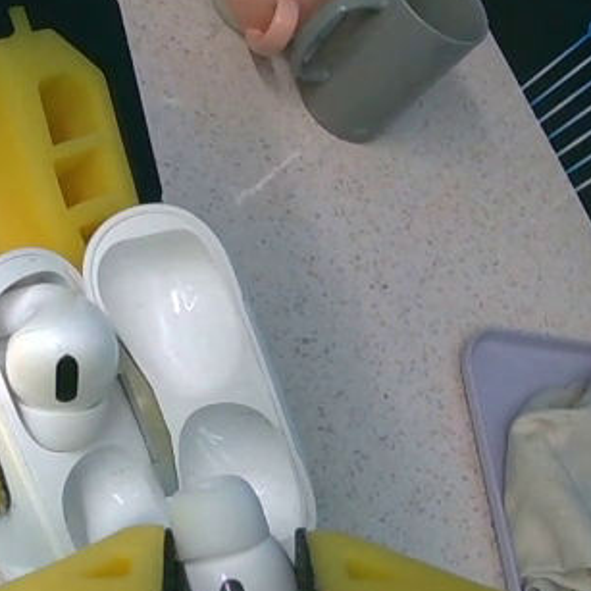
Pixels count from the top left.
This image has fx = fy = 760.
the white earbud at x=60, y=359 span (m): 0.02
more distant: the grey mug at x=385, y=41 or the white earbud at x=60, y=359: grey mug
